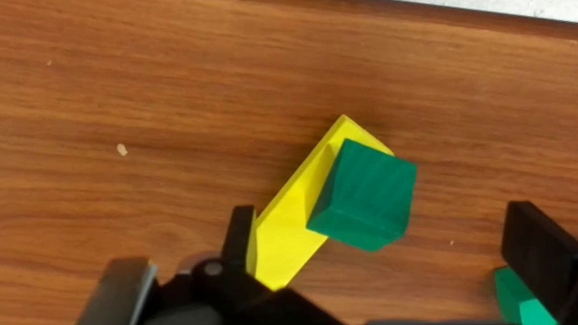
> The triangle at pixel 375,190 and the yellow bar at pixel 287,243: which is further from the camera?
That's the yellow bar.
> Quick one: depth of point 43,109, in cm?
23.0 cm.
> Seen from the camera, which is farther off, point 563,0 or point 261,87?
Point 563,0 is further away.
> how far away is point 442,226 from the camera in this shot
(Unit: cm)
Roughly 24.0 cm.
